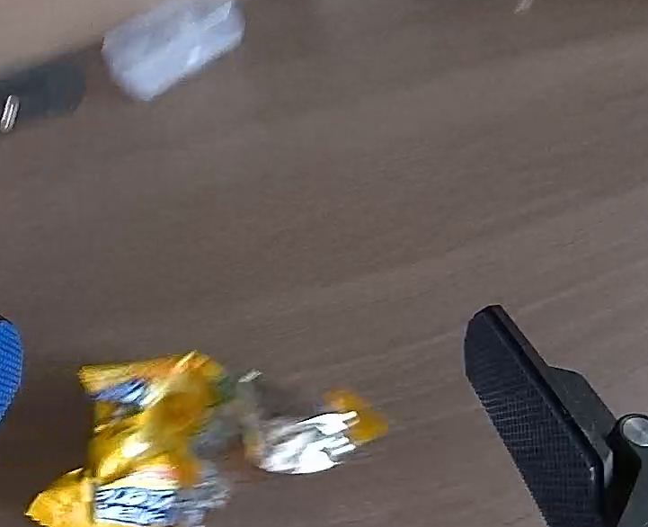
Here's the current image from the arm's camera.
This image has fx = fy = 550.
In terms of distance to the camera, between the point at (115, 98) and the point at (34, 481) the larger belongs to the point at (115, 98).
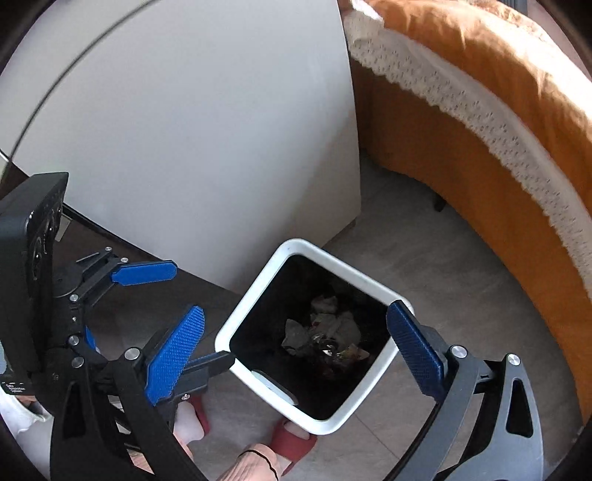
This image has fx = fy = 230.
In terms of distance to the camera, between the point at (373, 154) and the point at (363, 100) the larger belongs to the point at (373, 154).
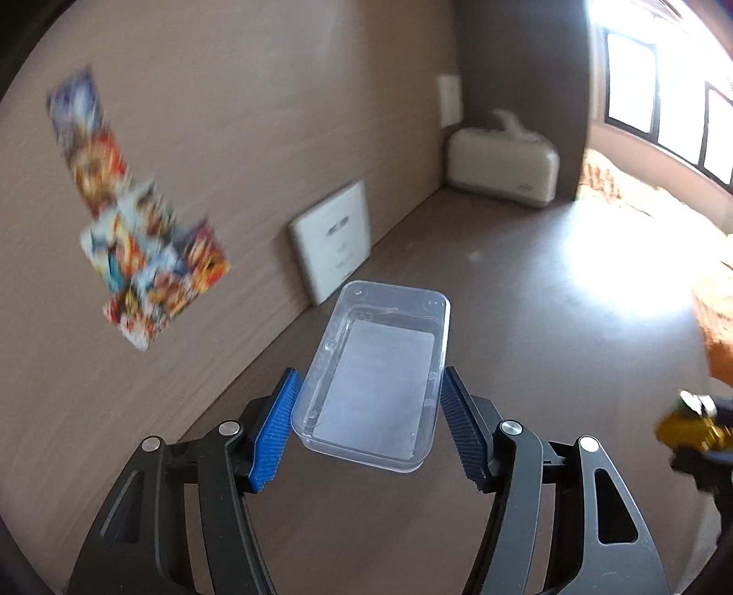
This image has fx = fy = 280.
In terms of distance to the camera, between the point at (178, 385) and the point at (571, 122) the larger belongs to the point at (571, 122).
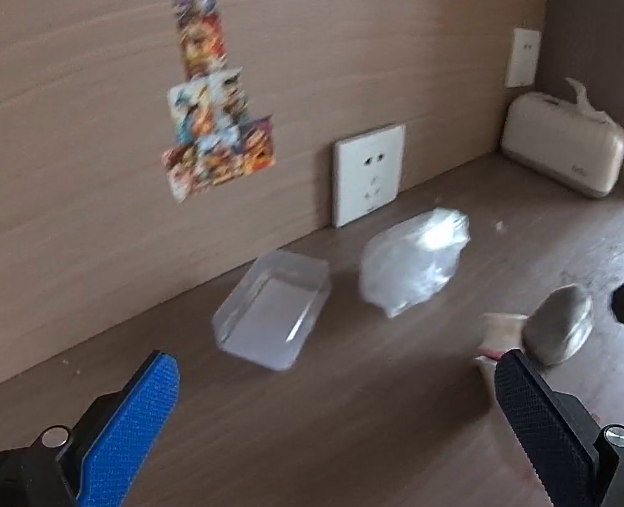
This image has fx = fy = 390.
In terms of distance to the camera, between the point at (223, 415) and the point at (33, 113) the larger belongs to the point at (223, 415).
